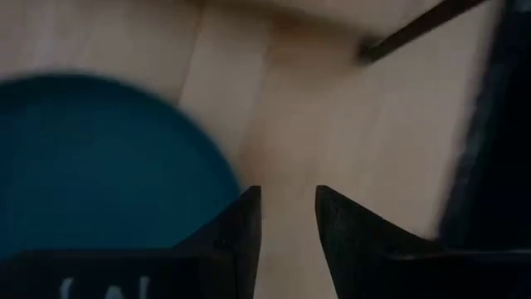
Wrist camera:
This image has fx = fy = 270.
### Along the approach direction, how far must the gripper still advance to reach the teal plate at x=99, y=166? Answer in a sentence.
Ignoring sideways offset, the teal plate at x=99, y=166 is ahead of the fingertips along the gripper's axis by 6 cm.

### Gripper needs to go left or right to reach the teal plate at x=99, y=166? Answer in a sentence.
In the photo, the teal plate at x=99, y=166 is found to the left of the gripper.

